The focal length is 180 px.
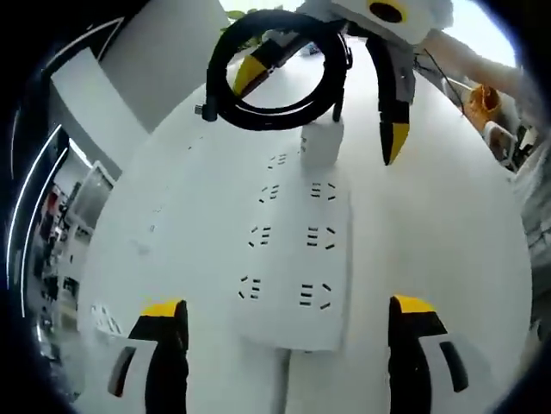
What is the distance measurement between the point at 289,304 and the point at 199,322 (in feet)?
0.38

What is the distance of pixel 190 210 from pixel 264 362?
222 mm

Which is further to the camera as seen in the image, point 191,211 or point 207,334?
point 191,211

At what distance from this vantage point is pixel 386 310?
4.69 inches

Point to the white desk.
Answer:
(448, 241)

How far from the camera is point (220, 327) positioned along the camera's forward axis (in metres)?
0.15

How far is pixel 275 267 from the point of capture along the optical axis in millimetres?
136

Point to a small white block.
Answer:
(102, 319)

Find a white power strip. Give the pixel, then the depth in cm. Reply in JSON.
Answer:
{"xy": [293, 259], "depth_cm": 13.7}

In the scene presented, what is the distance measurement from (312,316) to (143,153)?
2.596ft

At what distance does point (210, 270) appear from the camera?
18.7cm

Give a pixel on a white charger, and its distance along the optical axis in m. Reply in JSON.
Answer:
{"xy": [321, 142], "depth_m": 0.144}

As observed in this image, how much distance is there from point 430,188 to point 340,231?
130mm

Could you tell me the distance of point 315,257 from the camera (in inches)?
5.31

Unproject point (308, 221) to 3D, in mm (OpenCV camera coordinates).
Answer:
(20, 3, 150)

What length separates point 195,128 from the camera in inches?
16.59

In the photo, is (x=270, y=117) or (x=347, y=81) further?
(x=347, y=81)

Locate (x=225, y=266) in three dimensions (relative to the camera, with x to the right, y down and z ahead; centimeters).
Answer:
(-6.3, 5.1, 18.4)

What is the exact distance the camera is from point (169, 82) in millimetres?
1298

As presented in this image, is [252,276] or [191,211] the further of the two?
[191,211]

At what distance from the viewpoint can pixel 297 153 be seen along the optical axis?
19.0 cm
